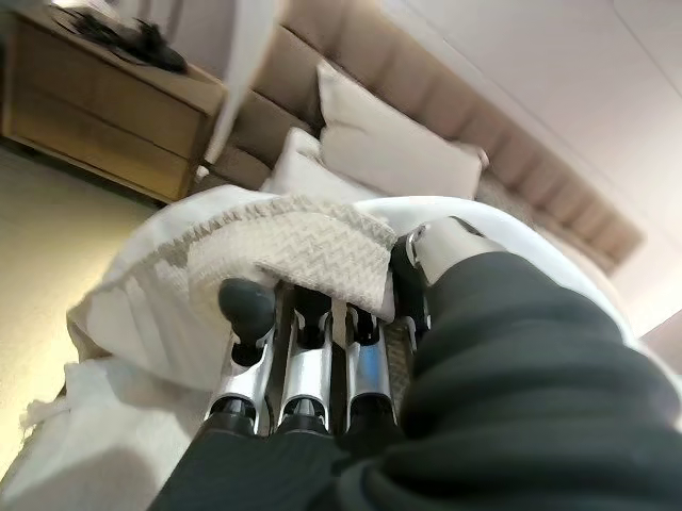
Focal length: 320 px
the surface at 68,87 to the surface at 596,104 straight line: 184.6 cm.
Distance (the surface at 356,275, the surface at 497,20): 150.2 cm.
the surface at 68,87 range from camera: 77.5 cm.
the surface at 564,51 distance from viewpoint: 123.8 cm.
depth at the surface at 497,20: 116.6 cm.
the surface at 428,19 vs the surface at 356,275 nearer: The surface at 356,275.
